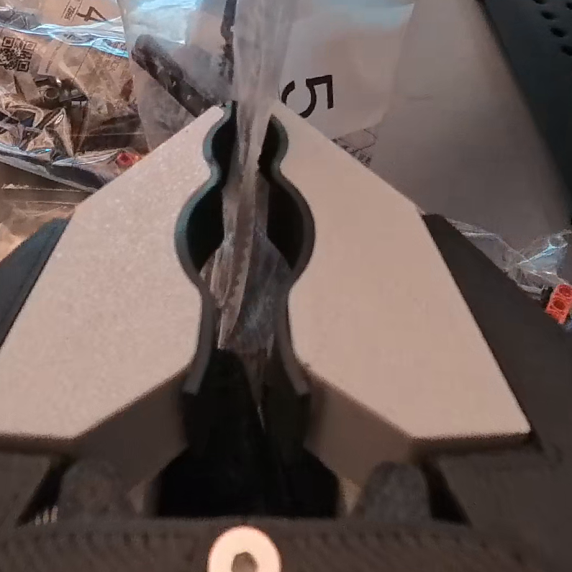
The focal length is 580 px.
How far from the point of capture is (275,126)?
116 mm

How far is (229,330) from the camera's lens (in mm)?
166

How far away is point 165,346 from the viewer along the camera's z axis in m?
0.076

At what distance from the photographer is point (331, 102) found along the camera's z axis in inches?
7.03

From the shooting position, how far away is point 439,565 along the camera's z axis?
5.6 cm

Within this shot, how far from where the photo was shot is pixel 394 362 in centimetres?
7.5

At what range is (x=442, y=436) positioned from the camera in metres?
0.070
